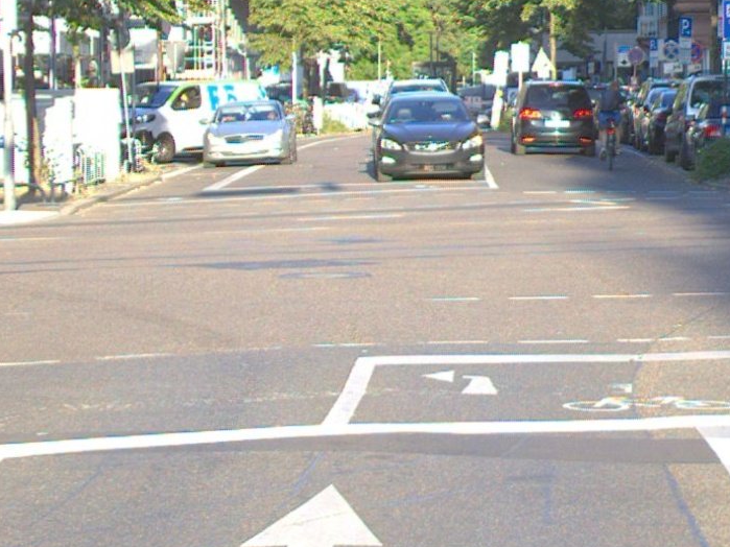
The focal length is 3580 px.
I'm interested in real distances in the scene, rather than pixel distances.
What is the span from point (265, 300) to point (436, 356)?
5.07 metres

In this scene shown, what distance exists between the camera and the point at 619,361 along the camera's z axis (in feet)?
67.0

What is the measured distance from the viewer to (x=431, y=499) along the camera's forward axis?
44.0 ft

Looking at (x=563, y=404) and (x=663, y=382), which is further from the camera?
(x=663, y=382)

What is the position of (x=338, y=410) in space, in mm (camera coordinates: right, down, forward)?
(-124, 655, 17258)

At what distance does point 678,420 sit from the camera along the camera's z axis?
1697 centimetres

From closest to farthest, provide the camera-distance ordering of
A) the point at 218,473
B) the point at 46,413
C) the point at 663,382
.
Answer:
the point at 218,473
the point at 46,413
the point at 663,382

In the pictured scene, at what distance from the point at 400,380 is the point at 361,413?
81.7 inches

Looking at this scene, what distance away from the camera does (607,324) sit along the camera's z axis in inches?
916

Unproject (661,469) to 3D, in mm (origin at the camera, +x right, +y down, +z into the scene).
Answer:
(1224, 802, 14767)

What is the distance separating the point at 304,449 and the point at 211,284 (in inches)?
461

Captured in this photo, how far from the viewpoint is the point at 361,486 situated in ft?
45.7

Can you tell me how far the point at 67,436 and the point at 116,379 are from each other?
342 centimetres

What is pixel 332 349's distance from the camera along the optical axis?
68.1 feet

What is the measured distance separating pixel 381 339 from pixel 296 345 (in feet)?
1.75

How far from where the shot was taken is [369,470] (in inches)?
572

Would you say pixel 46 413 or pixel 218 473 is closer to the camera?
pixel 218 473

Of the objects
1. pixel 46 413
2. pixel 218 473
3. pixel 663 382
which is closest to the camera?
pixel 218 473

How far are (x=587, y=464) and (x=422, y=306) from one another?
32.1 feet

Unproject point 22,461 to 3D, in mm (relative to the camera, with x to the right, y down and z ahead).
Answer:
(-1445, 789, 15274)

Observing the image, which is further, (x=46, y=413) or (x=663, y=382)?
(x=663, y=382)

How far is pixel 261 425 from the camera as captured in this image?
16449 mm

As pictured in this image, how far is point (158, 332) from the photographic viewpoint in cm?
2285
